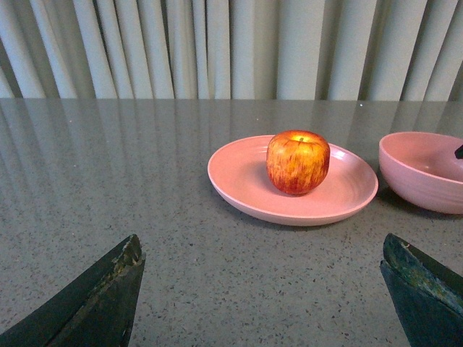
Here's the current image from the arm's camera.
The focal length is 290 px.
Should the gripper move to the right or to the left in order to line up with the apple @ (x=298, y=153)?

Right

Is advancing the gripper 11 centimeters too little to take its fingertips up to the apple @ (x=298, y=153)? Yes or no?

Yes

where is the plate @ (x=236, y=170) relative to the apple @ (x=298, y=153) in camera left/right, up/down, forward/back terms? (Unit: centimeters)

Left by 6.0 centimeters, down by 1.5 centimeters and forward by 8.1 centimeters

